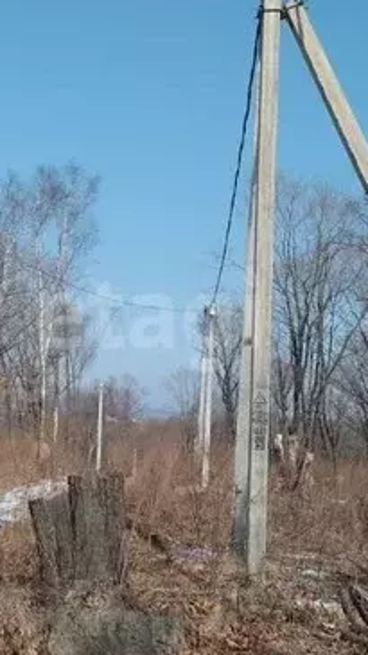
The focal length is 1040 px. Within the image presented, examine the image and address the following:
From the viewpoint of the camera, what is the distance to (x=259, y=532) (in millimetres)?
7675

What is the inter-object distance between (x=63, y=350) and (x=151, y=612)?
39.3 meters

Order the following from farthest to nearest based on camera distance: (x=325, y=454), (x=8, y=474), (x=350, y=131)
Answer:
(x=325, y=454)
(x=8, y=474)
(x=350, y=131)

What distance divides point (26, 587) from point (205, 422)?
1618 cm

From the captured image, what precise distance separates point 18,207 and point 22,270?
10.2ft

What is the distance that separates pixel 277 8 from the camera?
7.86 meters

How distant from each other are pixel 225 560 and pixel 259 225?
2617mm

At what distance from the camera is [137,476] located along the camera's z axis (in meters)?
15.2

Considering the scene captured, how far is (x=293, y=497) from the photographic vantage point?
49.8 feet

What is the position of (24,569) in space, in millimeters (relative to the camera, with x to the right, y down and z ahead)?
(-1188, 1801, 7715)

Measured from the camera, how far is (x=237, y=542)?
7820 mm

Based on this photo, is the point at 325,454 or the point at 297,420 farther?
the point at 297,420

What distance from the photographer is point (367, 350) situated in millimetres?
45095

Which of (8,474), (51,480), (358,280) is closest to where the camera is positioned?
(51,480)

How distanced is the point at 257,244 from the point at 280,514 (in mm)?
5895

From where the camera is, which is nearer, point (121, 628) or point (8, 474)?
point (121, 628)

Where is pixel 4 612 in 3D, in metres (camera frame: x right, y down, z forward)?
(-1.09, 1.73, 6.30)

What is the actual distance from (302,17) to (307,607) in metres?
4.24

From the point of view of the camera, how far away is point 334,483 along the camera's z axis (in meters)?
18.0

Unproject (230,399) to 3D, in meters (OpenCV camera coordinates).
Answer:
(2.42, 3.74, 54.28)

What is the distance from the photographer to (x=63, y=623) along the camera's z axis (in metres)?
6.24

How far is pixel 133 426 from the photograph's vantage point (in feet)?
95.1
